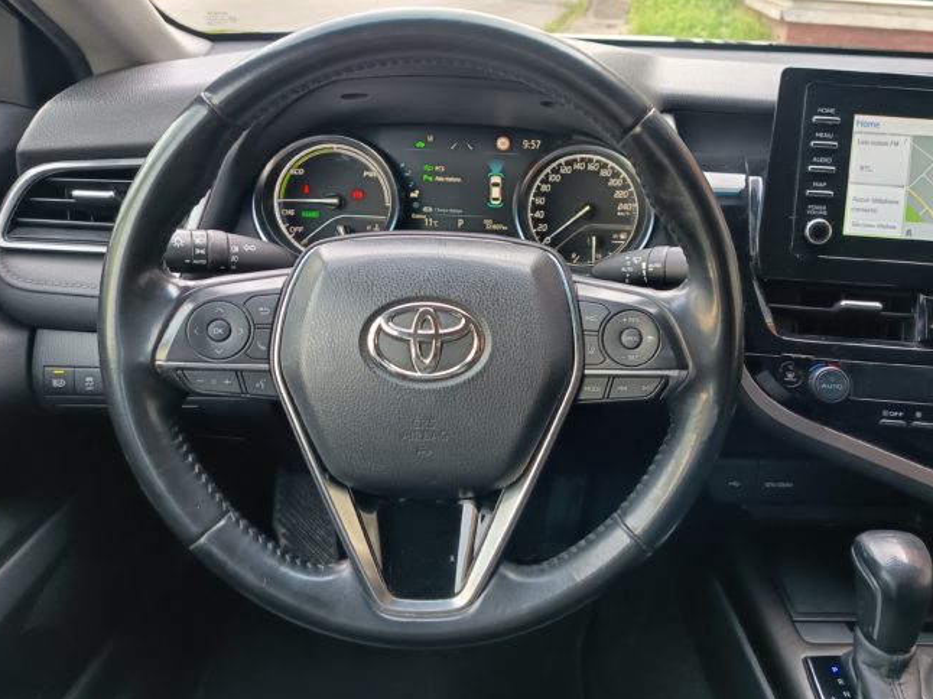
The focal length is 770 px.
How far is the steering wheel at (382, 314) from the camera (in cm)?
47.6
